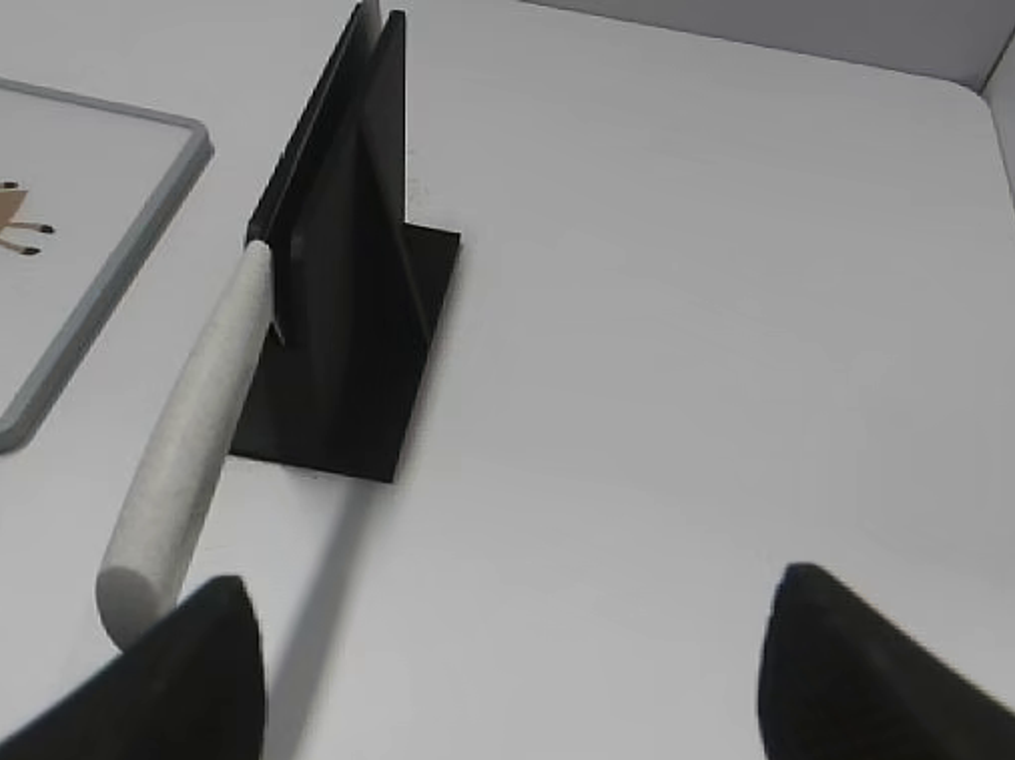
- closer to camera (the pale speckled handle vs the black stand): The pale speckled handle.
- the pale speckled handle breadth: 2 centimeters.
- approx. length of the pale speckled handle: 13 centimeters.
